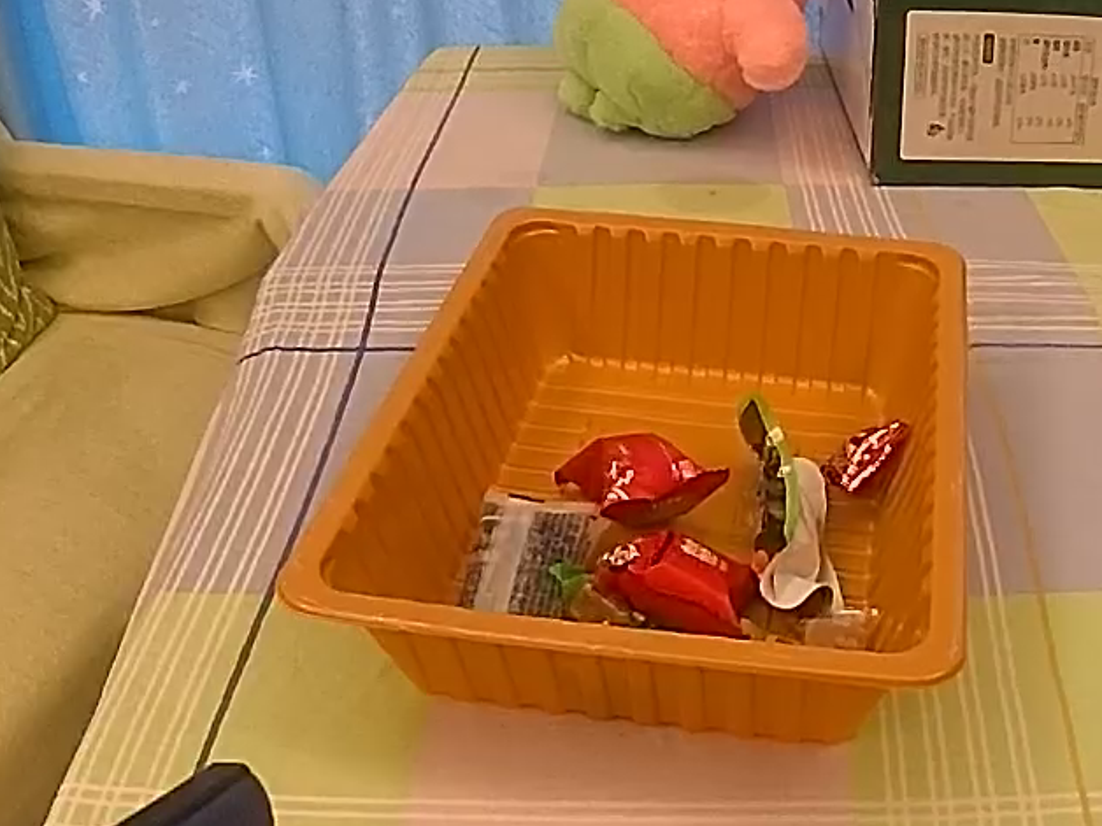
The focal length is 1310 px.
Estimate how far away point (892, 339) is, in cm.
58.6
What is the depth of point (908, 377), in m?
0.558
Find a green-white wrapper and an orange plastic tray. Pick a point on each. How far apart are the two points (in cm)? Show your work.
Green-white wrapper: at (785, 509), depth: about 48.4 cm
Orange plastic tray: at (455, 367), depth: about 51.7 cm
Offset across the image: about 14.0 cm
Depth offset = 51.7 - 48.4 = 3.3 cm
Total distance = sqrt(offset across the image^2 + depth offset^2) = sqrt(14.0^2 + 3.3^2) = 14.4 cm
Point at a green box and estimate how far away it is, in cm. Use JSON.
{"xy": [1041, 88], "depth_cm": 73.3}
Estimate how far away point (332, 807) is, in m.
0.406
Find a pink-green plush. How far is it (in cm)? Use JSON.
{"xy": [702, 6], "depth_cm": 76.2}
